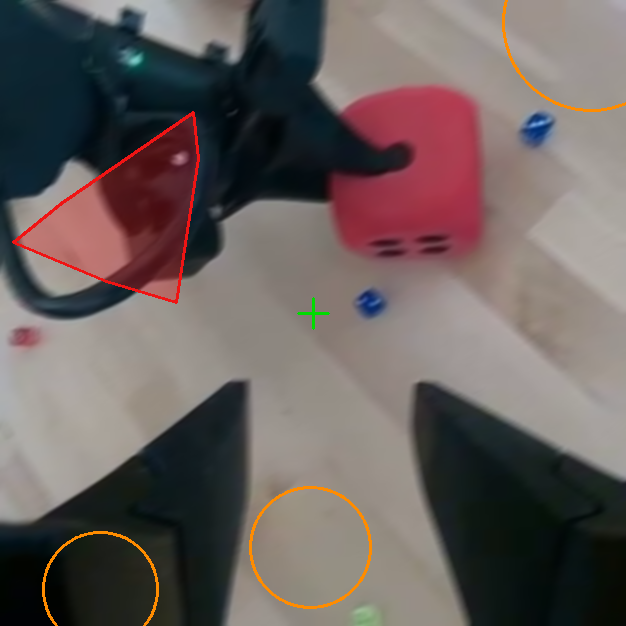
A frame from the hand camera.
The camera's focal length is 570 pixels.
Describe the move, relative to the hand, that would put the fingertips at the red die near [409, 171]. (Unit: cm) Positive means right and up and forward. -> 5.3, 2.1, 19.9
